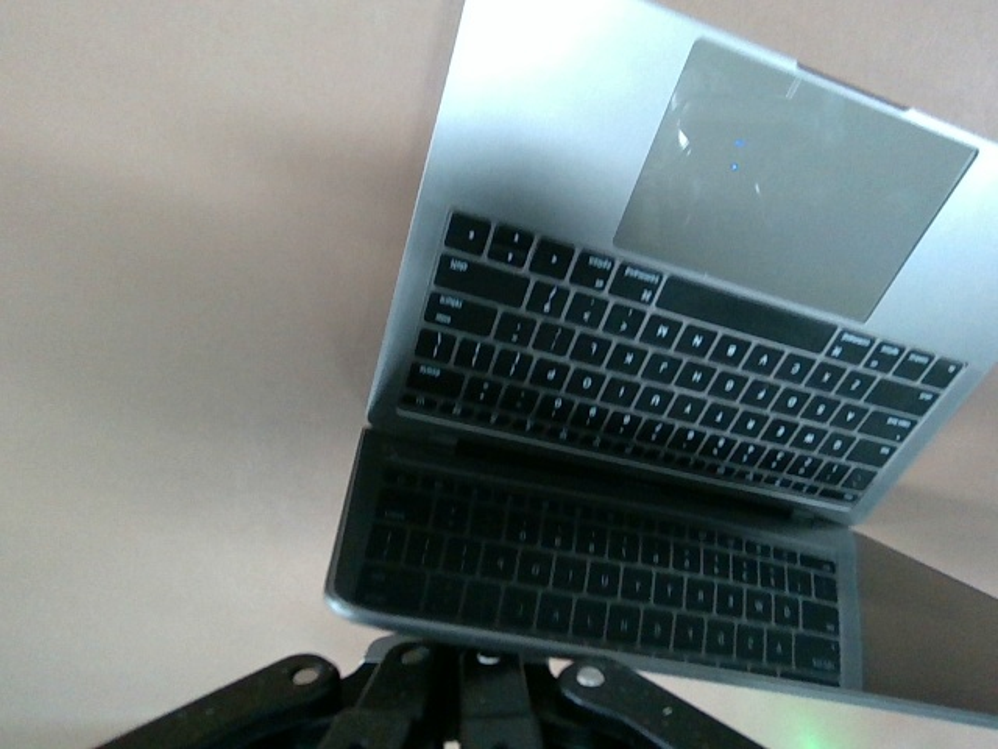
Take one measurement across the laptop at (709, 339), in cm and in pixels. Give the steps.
Physical size ≈ 24.6 cm
Edge pixels: (659, 670), (754, 45)
Apparent size = √((754 - 659)² + (670 - 45)²) = 632 px
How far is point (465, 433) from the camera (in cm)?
30.8
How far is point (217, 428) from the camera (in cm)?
30.3
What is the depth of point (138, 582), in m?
0.355
